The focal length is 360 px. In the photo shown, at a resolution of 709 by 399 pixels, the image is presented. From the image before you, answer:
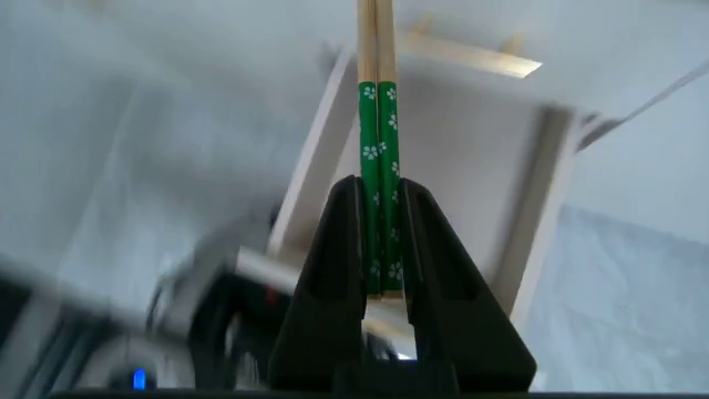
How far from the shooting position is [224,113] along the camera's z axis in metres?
1.087

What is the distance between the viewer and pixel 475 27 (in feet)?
1.225

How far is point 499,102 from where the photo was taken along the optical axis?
627mm

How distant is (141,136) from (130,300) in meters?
0.510

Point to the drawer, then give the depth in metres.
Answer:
[444,144], 0.635 metres

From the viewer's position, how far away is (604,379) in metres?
0.855

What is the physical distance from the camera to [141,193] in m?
1.116

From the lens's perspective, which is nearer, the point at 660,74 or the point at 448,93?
the point at 660,74

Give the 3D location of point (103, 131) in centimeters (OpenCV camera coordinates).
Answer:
(-77.7, -20.4, 111.5)

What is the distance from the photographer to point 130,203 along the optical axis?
1122 mm

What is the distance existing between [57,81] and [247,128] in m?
0.497

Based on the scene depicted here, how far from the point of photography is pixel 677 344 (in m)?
0.834

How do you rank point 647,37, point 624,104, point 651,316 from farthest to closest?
point 651,316 → point 624,104 → point 647,37

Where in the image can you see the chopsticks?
(377,166)

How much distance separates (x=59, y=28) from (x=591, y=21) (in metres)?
1.102

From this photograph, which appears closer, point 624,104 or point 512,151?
point 624,104

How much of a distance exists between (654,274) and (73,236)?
5.403 ft

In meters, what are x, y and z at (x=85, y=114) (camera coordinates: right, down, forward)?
(-0.783, -0.241, 1.048)

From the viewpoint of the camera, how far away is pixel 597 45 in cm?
34.6
